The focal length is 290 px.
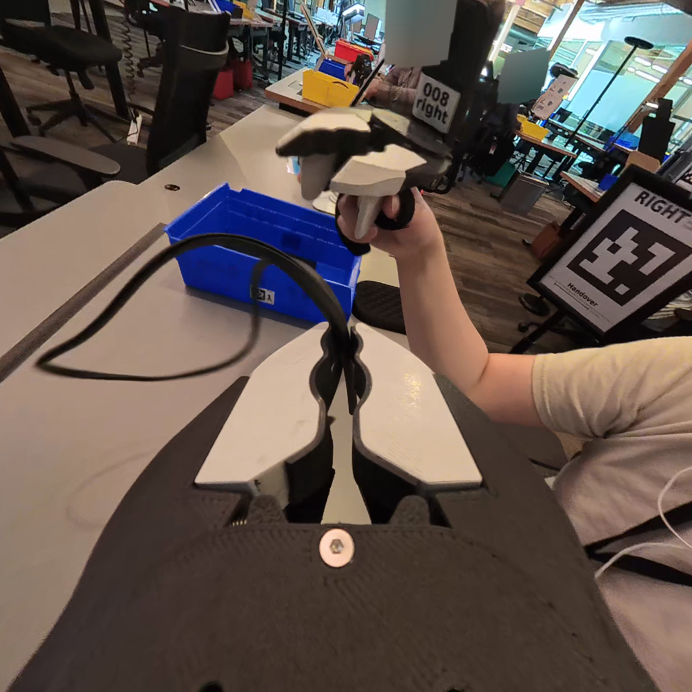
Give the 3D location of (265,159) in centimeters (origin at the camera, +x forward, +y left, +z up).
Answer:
(102.6, 28.5, 65.9)

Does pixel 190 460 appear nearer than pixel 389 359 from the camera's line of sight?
Yes

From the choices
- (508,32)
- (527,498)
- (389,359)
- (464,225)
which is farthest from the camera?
(508,32)

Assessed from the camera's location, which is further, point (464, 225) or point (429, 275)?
point (464, 225)

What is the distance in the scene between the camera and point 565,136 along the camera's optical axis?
4.661 m

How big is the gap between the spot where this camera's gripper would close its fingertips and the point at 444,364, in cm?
29.1

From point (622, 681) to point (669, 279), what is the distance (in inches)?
33.50

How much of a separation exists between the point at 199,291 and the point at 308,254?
0.237m

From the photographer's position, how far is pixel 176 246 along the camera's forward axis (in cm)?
15.4

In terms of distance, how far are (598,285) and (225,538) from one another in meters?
0.910

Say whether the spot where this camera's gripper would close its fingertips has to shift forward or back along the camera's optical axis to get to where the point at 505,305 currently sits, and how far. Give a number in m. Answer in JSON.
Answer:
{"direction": "forward", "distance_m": 2.003}

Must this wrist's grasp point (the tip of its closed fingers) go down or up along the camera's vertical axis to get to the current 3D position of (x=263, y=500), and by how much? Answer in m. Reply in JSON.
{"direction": "down", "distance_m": 0.040}

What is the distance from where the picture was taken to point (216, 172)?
0.868m

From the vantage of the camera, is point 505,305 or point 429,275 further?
point 505,305

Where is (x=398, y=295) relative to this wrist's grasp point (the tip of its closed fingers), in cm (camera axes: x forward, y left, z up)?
(46.1, -11.0, 9.7)

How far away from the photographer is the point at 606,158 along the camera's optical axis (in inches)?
172.89

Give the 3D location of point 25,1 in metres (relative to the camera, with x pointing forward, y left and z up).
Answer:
(1.698, 1.873, 2.014)

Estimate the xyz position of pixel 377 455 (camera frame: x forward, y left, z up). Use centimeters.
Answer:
(6.9, -0.8, -2.6)

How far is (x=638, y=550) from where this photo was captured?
31.6cm

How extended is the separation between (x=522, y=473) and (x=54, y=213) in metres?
0.773

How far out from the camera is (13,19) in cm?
170.7

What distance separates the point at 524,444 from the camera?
1.958 ft

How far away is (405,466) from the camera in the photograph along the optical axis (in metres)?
0.067

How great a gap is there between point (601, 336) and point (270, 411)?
912mm

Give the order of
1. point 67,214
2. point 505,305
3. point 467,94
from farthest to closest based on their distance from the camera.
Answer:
point 505,305, point 67,214, point 467,94

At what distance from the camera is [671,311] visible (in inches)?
54.20

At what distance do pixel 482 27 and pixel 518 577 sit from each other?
29.2 centimetres
